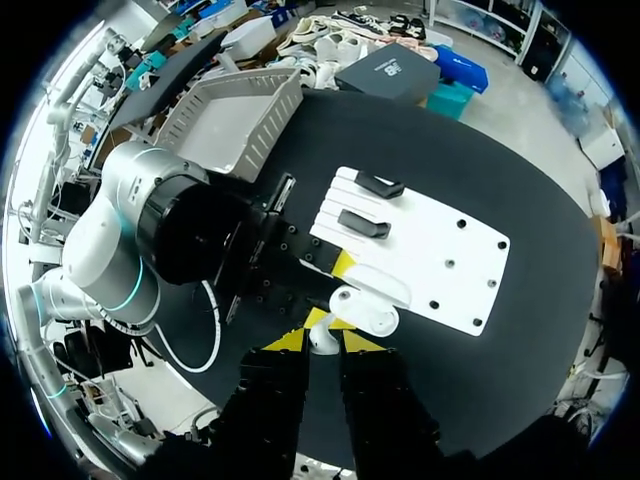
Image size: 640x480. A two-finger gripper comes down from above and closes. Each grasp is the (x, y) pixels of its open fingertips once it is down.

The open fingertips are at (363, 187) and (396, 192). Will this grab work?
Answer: No

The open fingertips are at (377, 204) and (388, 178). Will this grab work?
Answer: Yes

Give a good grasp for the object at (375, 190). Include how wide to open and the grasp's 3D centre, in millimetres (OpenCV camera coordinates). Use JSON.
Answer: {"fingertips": [[373, 202], [384, 177]], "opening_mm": 42, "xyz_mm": [76, -87, 281]}

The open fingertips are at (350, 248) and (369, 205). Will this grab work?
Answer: No

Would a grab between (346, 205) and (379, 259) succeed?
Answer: No

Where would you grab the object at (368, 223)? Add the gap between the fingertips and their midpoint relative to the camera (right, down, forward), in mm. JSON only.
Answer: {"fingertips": [[337, 213], [391, 241]], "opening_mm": 83, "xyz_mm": [54, -32, 280]}

